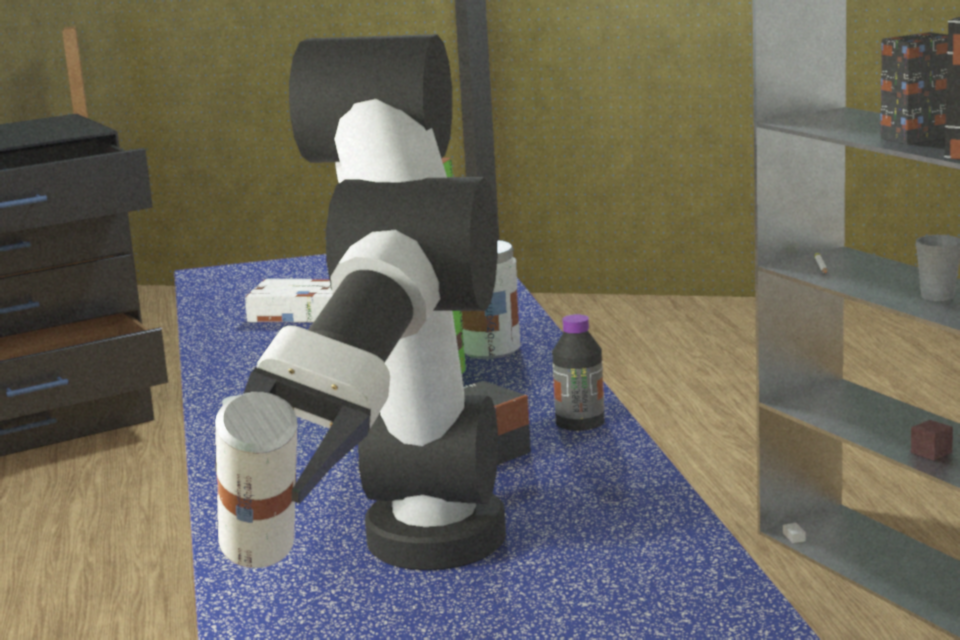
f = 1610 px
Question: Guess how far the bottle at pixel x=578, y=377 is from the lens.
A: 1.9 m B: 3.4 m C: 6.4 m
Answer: A

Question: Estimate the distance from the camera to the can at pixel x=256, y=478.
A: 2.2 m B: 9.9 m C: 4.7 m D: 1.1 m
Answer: D

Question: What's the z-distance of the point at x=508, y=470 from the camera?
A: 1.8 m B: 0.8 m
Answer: A

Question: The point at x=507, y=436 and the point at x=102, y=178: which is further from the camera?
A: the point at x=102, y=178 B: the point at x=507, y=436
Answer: A

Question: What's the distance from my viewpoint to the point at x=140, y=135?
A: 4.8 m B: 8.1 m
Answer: A

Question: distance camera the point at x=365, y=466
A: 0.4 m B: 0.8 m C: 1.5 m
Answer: C

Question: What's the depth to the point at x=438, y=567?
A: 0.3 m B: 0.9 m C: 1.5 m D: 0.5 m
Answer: C

